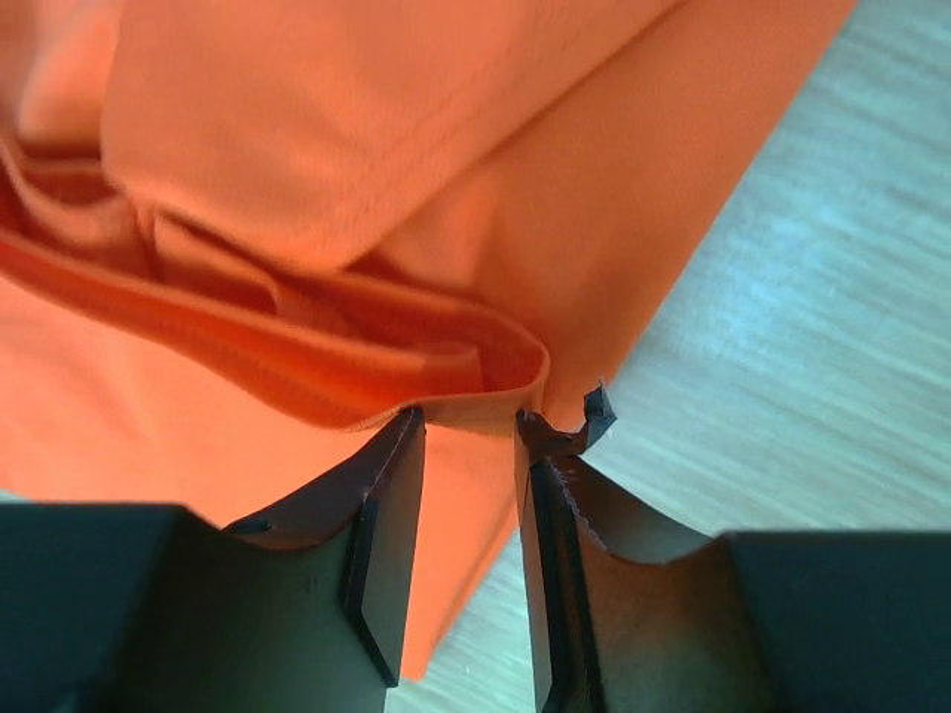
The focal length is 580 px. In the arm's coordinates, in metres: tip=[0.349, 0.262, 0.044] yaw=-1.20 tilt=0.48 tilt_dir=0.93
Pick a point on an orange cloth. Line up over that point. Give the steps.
Orange cloth: at (291, 222)
Going straight down, the gripper lands at: (470, 418)
Error right in the picture ≈ -0.040 m
Error up in the picture ≈ 0.051 m
Picture right, in the arm's axes = (cos(yaw), sin(yaw)) = (cos(-1.20), sin(-1.20)) = (0.362, -0.932)
Picture up, in the arm's axes = (-sin(yaw), cos(yaw)) = (0.932, 0.362)
Move = error right × picture right + error up × picture up = -0.040 × (0.362, -0.932) + 0.051 × (0.932, 0.362) = (0.033, 0.056) m
New position = tip + move = (0.349, 0.262) + (0.033, 0.056) = (0.382, 0.318) m
Length of the move = √(0.033² + 0.056²) = 0.065 m
Lined up before the move (within 0.02 m)? 0.065 ≥ 0.02, so no
